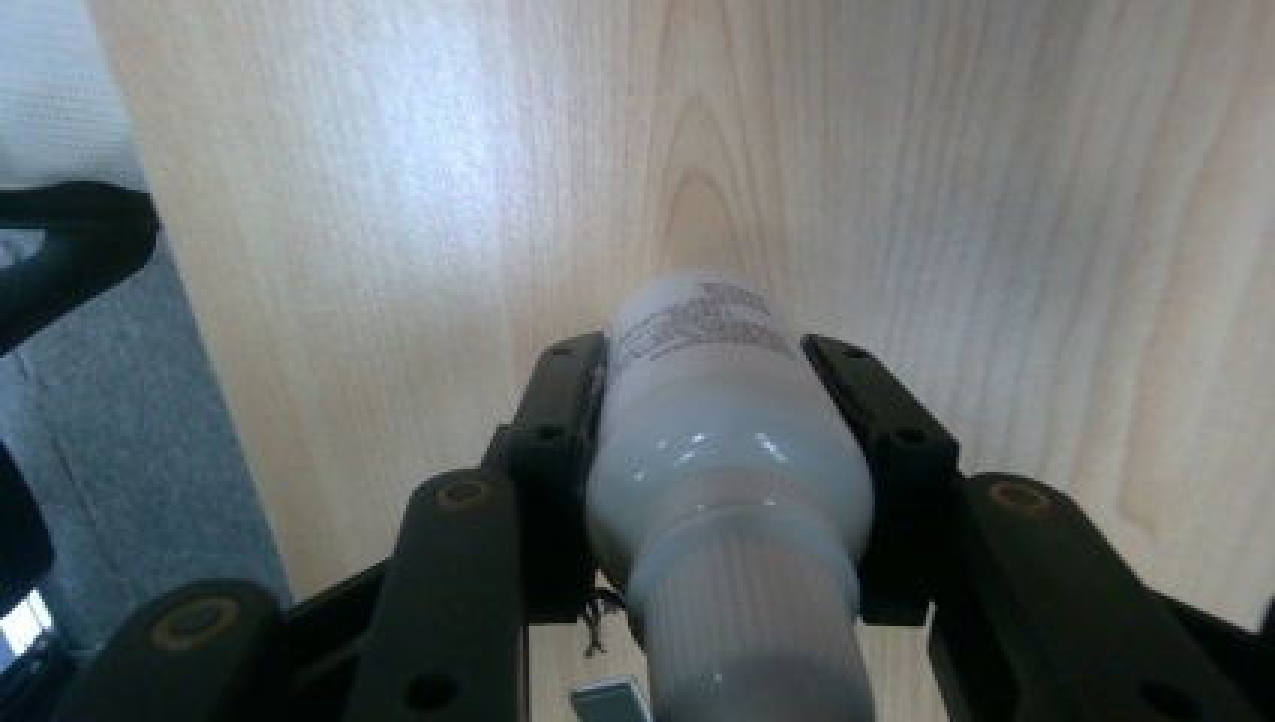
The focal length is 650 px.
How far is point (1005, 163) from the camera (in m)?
0.143
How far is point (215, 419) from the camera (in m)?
0.842
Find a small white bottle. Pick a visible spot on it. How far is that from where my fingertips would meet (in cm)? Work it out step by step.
Where the fingertips would meet: pixel (687, 410), depth ≈ 11.2 cm
Small white bottle: pixel (729, 503), depth ≈ 6.6 cm
Ahead = object depth - fingertip depth = 6.6 - 11.2 = -4.6 cm
Right of the fingertips ≈ 0.1 cm
Down from the fingertips ≈ 0.6 cm
Total distance = √(ahead² + right² + down²) = √((-4.6)² + 0.1² + 0.6²) = 4.6 cm
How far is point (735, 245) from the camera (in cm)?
15.2
